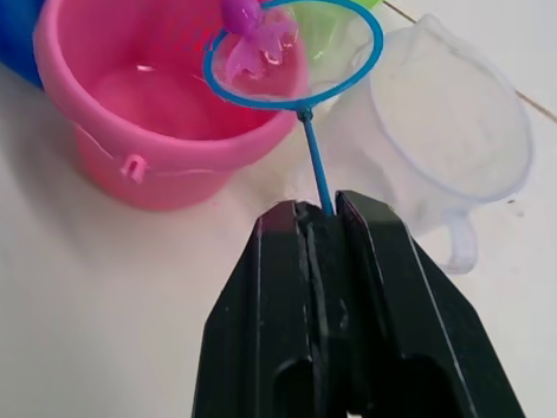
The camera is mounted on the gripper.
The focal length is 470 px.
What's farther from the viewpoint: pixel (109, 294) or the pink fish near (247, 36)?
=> Pixel (109, 294)
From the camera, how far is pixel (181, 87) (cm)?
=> 26.0 cm
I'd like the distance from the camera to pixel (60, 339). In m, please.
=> 0.208 m
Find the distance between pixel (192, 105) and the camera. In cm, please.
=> 25.9 cm
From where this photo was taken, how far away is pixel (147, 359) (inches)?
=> 8.5 in
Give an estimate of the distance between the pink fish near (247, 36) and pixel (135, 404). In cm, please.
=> 16.4 cm
